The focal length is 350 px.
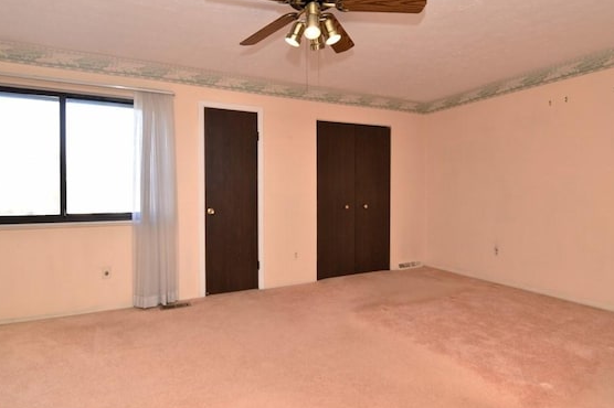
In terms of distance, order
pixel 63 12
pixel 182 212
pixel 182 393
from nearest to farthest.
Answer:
pixel 182 393, pixel 63 12, pixel 182 212

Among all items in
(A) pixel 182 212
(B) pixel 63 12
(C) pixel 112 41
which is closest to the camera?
(B) pixel 63 12

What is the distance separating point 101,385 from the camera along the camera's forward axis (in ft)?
7.18

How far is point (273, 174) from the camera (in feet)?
14.6

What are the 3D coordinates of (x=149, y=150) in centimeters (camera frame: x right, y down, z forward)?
(-167, -57, 363)

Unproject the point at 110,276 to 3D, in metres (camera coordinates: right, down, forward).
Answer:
(-2.06, 0.75, 3.61)

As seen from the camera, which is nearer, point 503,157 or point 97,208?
point 97,208

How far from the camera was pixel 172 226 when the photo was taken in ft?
12.4

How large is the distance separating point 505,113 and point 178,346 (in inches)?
180

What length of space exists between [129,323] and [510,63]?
185 inches

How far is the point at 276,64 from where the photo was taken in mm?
3755

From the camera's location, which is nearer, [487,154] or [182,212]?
[182,212]

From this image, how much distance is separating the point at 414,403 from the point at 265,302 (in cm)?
209

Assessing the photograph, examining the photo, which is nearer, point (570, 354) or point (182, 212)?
point (570, 354)

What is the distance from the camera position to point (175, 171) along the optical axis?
3786mm

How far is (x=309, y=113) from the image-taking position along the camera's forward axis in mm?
4698

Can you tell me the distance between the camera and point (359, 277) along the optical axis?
499 centimetres

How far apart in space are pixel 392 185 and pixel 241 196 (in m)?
2.44

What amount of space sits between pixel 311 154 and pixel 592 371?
342 centimetres

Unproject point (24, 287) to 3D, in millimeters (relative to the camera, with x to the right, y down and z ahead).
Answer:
(-2671, 787, 3226)

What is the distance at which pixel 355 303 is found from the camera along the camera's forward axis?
384 cm

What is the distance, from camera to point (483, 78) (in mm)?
4347

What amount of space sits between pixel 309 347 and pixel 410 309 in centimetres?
139
